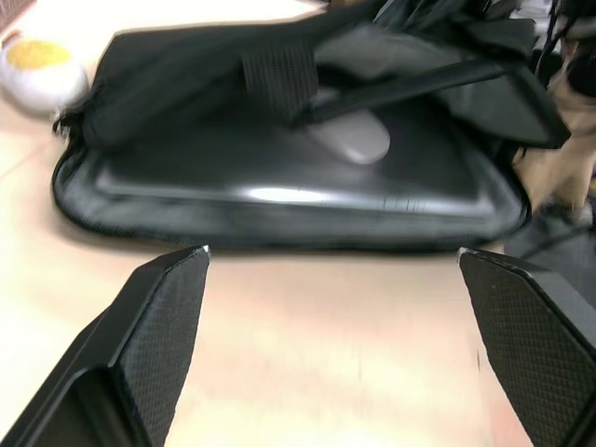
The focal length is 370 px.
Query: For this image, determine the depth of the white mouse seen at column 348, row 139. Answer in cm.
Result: 27.9 cm
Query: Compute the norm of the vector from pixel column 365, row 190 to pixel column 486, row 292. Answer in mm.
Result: 180 mm
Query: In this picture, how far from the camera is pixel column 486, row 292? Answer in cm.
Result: 8.8 cm
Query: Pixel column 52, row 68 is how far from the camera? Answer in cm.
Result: 33.3 cm
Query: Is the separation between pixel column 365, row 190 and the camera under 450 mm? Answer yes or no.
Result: Yes
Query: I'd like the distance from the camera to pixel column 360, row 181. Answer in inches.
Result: 10.5 in
